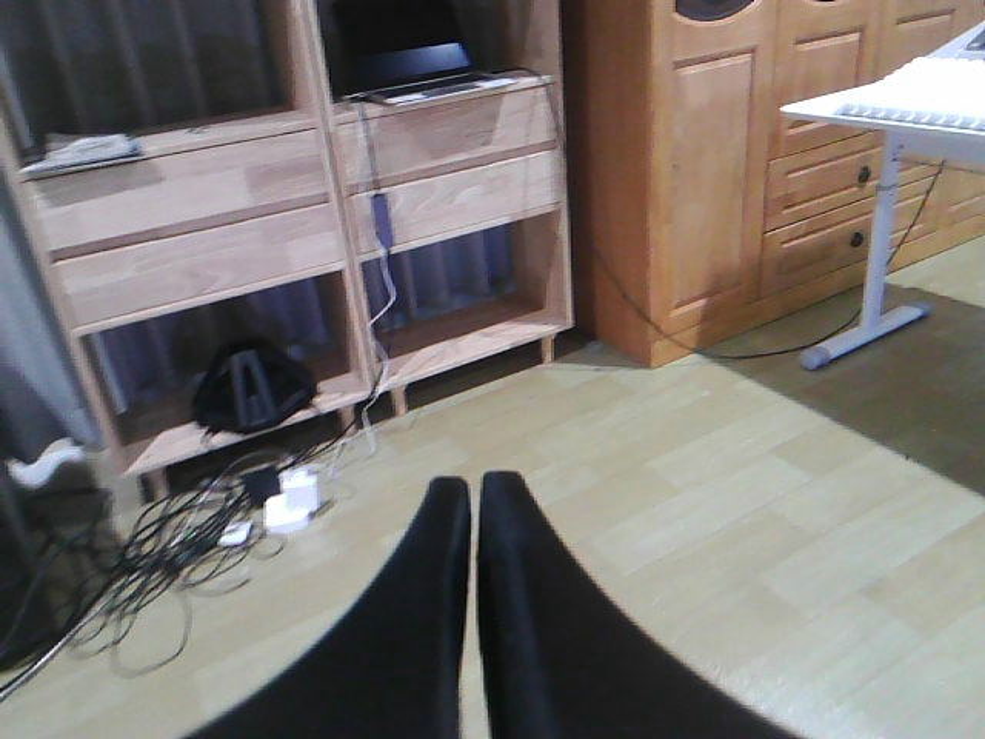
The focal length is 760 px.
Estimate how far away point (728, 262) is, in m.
2.058
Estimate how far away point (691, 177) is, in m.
1.884
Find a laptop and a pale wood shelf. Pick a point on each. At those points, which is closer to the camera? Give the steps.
Laptop: pixel (408, 70), depth ≈ 181.3 cm
Pale wood shelf: pixel (186, 191), depth ≈ 151.3 cm
Compare the depths: 151.3 < 181.3
Closer: pale wood shelf
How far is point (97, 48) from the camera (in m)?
1.685
